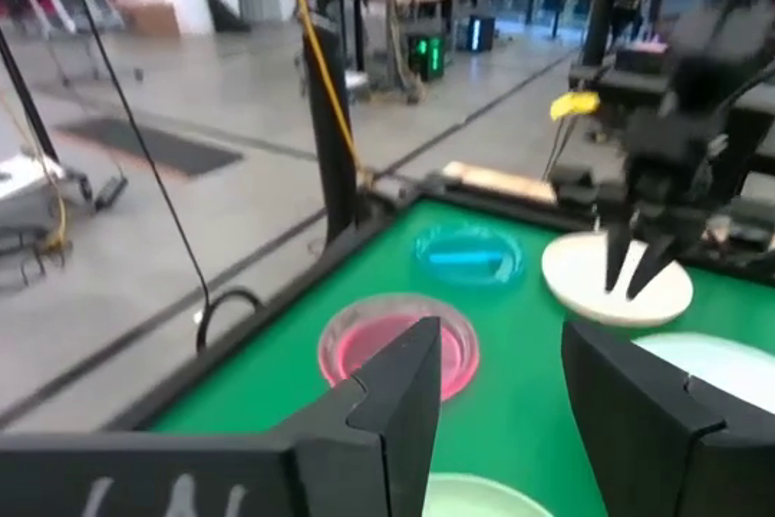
Is the pink plate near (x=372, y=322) less than 800 mm away from the gripper tips or not?
A: No B: Yes
=> B
